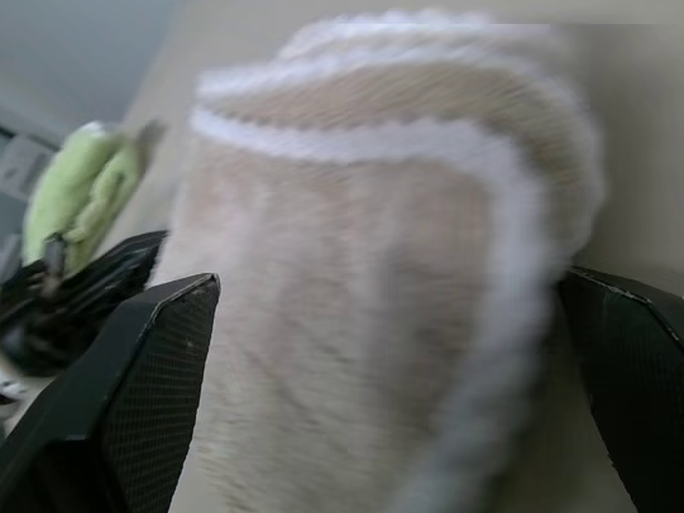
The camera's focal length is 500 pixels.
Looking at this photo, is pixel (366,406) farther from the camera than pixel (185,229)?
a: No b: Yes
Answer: a
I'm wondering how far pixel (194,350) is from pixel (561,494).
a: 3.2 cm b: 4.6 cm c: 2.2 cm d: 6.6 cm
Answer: d
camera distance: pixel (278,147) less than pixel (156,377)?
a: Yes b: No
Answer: b
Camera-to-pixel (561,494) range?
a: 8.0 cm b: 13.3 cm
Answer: a
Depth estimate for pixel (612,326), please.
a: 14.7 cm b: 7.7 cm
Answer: b
